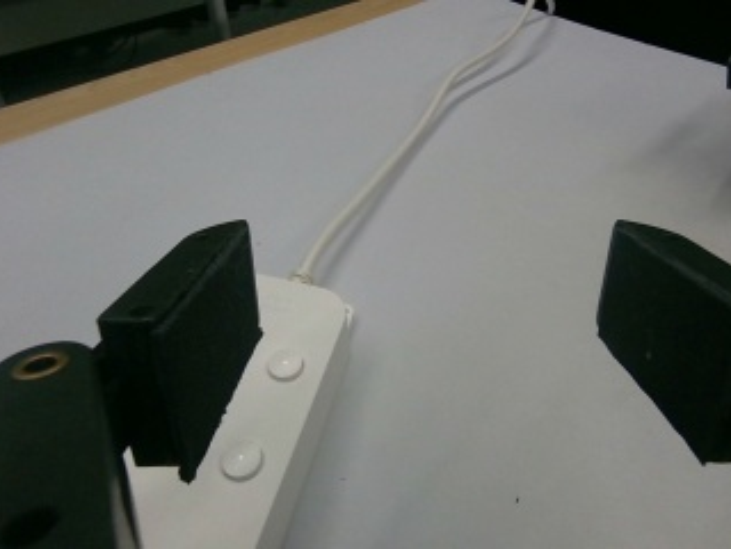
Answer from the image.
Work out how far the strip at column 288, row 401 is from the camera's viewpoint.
7.8 in.
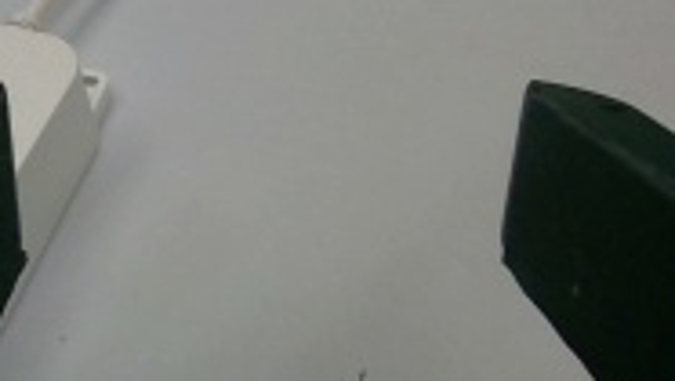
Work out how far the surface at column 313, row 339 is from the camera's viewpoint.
7.6 in.
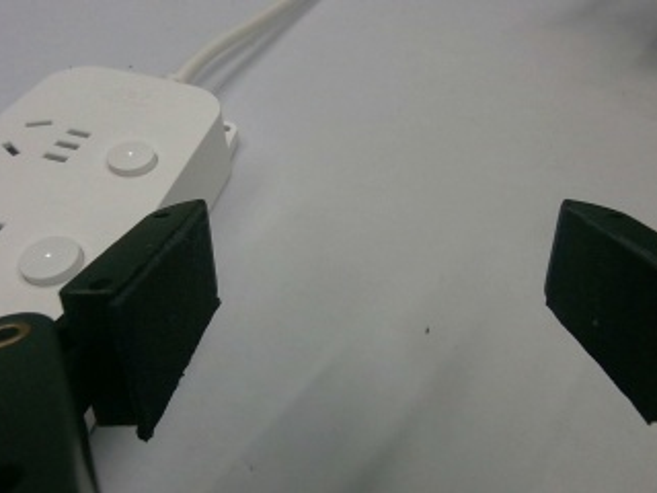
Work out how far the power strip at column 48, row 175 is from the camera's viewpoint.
5.4 in.
